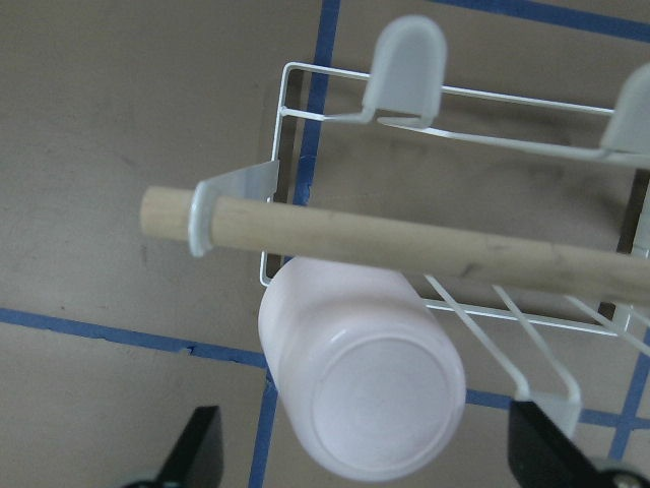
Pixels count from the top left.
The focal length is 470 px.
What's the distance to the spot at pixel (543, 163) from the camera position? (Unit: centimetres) 28.6
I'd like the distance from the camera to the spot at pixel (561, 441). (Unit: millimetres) 118
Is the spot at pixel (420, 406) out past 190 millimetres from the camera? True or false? false
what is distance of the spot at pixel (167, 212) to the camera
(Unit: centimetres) 11.9
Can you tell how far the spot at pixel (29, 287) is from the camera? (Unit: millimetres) 308
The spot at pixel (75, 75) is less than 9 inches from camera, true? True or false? false
